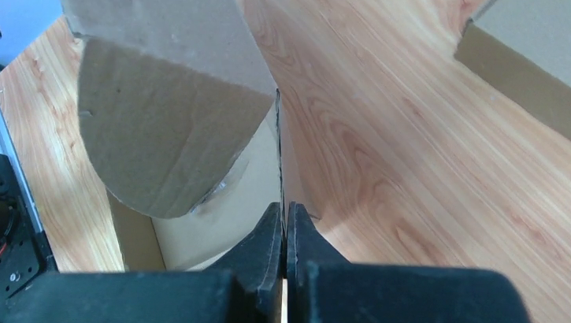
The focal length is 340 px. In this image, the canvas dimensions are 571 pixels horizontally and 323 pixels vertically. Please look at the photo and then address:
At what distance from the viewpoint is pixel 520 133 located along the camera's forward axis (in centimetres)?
29.7

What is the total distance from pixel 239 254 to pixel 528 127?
31.4 centimetres

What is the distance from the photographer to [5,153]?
19.50 inches

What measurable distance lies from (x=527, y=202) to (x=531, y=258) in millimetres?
47

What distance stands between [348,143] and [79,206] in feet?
1.139

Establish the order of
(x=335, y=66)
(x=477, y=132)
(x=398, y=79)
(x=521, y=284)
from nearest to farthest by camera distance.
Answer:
(x=521, y=284) < (x=477, y=132) < (x=398, y=79) < (x=335, y=66)

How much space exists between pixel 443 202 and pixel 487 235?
0.043 meters

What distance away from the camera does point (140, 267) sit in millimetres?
354

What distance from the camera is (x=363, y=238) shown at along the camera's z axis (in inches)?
12.45

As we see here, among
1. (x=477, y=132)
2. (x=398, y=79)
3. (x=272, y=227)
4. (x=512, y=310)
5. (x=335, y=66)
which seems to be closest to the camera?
(x=512, y=310)

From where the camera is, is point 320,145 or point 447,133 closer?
point 447,133

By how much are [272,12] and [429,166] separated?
0.838 feet

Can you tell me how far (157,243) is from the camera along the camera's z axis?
38.2 centimetres

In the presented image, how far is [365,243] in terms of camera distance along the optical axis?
1.032ft

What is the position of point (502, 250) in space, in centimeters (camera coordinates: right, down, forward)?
(18.3, 7.4, 28.0)

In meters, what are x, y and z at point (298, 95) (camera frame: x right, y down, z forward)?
(0.015, -0.072, 0.372)

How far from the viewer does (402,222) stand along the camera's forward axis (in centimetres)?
30.9

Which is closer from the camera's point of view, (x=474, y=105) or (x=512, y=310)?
(x=512, y=310)

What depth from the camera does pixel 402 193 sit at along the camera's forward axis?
1.035ft

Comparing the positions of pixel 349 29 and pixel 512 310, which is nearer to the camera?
pixel 512 310

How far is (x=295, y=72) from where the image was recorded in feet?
1.247

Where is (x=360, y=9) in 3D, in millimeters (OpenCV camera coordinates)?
(82, -167, 374)

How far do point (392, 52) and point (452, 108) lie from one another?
0.084m
